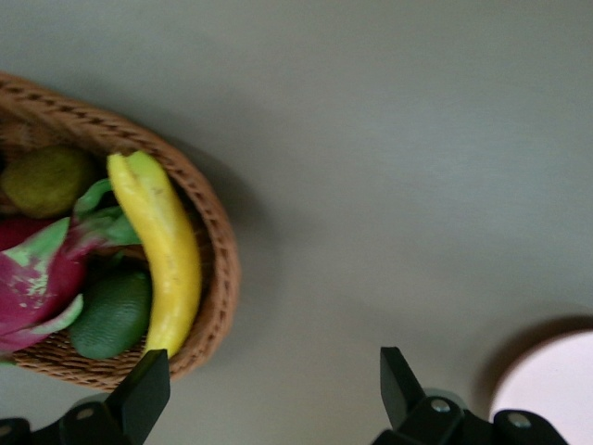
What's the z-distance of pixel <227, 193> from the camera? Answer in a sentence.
Relative to the camera, pixel <227, 193> sits at a depth of 338 millimeters.
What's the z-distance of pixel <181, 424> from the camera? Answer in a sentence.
Relative to the camera, pixel <181, 424> sits at a depth of 410 millimeters.
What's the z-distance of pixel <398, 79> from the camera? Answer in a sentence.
Relative to the camera, pixel <398, 79> sits at a depth of 305 millimeters.
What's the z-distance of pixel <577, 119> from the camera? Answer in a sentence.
Relative to the camera, pixel <577, 119> sits at a depth of 306 millimeters.
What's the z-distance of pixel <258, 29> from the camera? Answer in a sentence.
Relative to the camera, pixel <258, 29> sits at a depth of 301 millimeters.
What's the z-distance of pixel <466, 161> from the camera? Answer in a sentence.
Relative to the camera, pixel <466, 161> sits at a depth of 320 millimeters.
